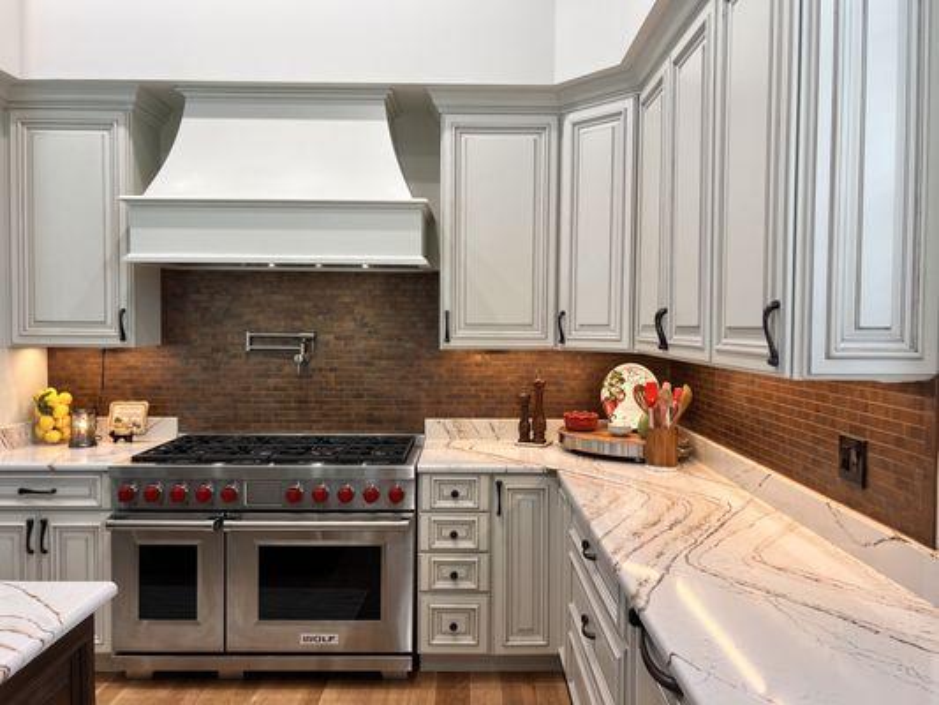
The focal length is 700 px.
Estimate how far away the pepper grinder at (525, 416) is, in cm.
318.9
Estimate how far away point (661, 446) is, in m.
2.684
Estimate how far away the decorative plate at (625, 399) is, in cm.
298.2
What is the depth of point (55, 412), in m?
3.141
